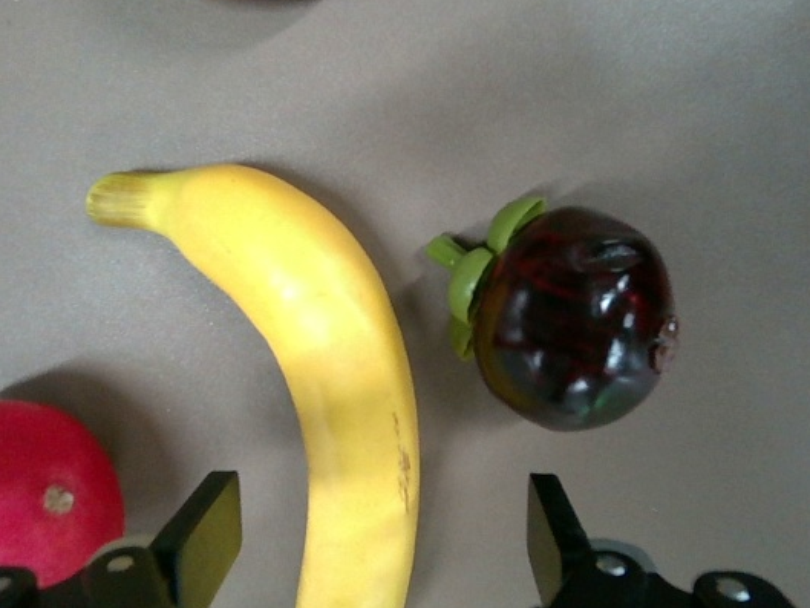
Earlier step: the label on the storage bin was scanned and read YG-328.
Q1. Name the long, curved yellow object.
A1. A banana

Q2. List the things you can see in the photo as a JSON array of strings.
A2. ["banana", "dark round fruit with green leafy cap", "pink-red round fruit", "gripper jaws", "grey surface"]

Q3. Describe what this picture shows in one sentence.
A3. A banana lies on a grey surface between a dark, glossy fruit with a green cap and a pink-red round fruit, with two black gripper jaws at the bottom edge.

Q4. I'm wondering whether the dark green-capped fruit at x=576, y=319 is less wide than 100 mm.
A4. yes

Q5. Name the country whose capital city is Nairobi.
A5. Nairobi is the capital of Kenya.

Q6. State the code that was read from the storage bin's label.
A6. YG-328

